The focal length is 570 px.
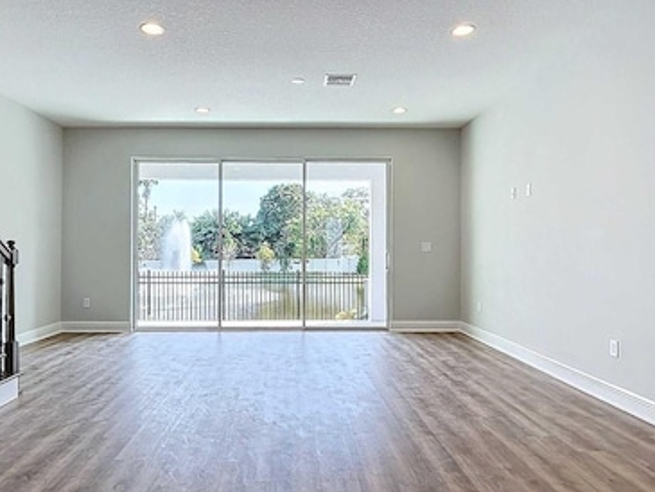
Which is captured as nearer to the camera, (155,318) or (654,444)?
(654,444)

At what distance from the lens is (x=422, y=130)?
26.1 ft

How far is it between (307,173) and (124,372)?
3.90 meters

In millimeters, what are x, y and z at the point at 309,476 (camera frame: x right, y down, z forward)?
(-92, 1140, 2793)

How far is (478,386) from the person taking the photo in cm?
473

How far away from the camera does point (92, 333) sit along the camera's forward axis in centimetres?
745

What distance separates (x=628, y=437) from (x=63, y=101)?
6.18 metres

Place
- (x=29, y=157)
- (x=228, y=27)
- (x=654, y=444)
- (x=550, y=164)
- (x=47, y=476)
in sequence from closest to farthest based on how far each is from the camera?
(x=47, y=476), (x=654, y=444), (x=228, y=27), (x=550, y=164), (x=29, y=157)

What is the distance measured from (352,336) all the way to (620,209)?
12.9 ft

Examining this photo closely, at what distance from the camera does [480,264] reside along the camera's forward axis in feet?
23.7

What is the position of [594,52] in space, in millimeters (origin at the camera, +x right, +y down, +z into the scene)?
(2032, -1470, 4502)

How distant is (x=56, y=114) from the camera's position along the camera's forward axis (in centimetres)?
685

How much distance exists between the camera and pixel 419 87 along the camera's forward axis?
5.88 meters

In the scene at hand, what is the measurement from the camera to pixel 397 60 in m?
5.00

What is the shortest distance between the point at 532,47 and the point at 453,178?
3321mm

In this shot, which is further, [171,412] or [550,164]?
[550,164]

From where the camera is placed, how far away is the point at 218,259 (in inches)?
309

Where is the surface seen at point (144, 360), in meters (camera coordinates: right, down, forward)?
(-1.88, 1.17, 5.72)

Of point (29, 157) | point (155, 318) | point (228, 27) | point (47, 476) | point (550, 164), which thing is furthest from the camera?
point (155, 318)

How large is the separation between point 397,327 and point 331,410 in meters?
4.07

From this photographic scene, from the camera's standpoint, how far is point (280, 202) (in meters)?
7.94

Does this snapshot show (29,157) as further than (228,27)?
Yes

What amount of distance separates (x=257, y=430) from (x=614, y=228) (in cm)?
290
